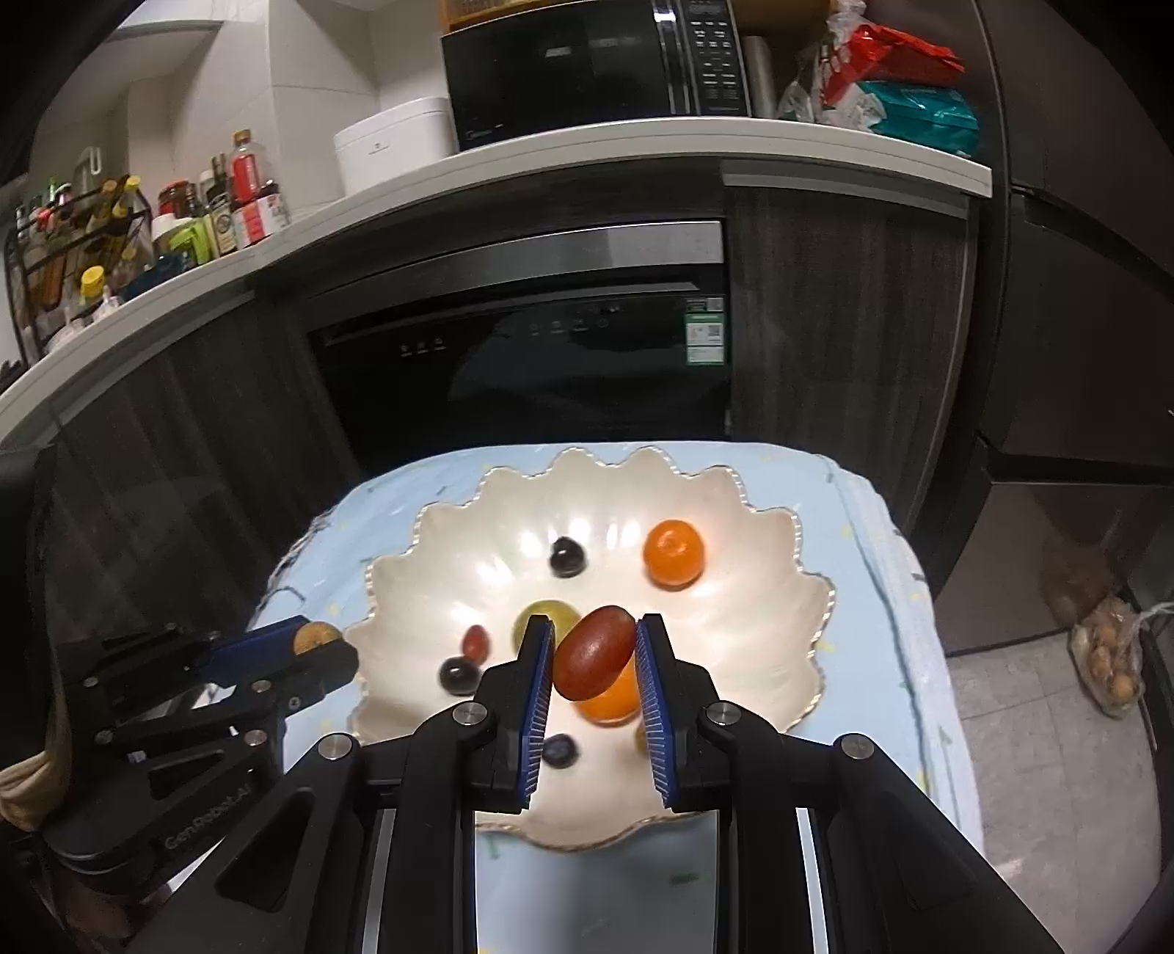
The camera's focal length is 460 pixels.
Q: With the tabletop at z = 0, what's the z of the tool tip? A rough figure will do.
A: approx. 0.14 meters
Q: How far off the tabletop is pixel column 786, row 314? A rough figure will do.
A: approx. 0.10 meters
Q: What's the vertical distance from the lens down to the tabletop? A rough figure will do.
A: approx. 0.25 meters
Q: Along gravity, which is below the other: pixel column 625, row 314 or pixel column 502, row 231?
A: pixel column 625, row 314
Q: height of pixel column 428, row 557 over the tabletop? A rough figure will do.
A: approx. 0.04 meters
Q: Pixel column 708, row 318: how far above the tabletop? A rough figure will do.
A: approx. 0.09 meters
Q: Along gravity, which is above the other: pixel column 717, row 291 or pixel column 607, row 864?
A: pixel column 717, row 291
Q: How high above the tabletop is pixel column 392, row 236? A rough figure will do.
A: approx. 0.26 meters
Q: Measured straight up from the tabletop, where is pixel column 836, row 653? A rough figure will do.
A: approx. 0.00 meters
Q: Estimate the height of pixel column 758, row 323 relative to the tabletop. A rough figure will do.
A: approx. 0.09 meters
